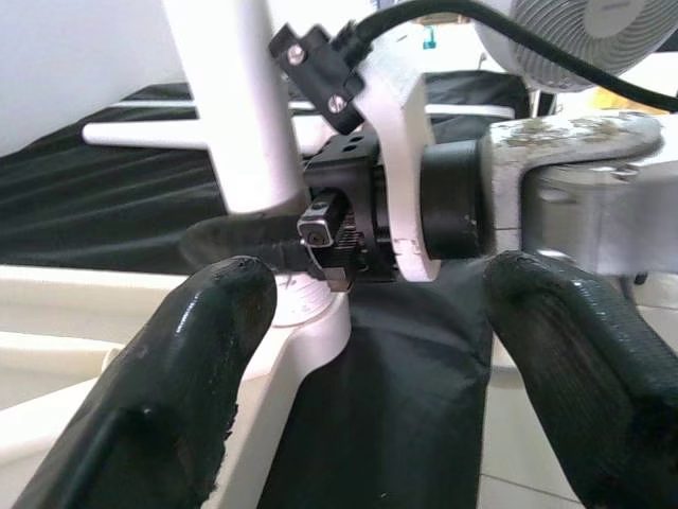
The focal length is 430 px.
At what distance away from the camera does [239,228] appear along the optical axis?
0.572 ft

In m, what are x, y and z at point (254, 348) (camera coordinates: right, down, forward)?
(-0.019, 0.020, 0.092)

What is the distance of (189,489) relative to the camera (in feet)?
0.211

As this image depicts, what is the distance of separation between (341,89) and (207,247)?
0.090 m

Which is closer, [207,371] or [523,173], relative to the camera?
[207,371]

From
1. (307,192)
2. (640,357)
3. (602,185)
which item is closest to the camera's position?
(640,357)

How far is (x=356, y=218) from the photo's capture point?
0.153m

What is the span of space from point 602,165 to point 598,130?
0.046ft

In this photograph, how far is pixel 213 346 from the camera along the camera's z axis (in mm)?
69

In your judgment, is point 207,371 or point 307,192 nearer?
point 207,371

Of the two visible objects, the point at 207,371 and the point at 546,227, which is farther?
the point at 546,227

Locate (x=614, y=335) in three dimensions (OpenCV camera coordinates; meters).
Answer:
(0.039, 0.011, 0.062)

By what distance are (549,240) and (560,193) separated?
0.016 m

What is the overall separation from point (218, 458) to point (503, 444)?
0.633 ft

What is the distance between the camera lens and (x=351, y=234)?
156mm

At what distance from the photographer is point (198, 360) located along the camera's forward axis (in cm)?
6.5

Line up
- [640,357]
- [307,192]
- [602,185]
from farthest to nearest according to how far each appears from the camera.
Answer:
1. [307,192]
2. [602,185]
3. [640,357]

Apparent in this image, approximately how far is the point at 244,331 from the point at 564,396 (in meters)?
0.057

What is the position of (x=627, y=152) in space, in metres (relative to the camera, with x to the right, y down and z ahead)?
(0.082, -0.030, 0.123)

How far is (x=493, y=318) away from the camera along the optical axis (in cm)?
9.8

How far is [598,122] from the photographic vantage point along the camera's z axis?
5.29 inches

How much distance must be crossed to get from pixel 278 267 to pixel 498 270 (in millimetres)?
98

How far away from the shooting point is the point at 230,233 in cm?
17.6
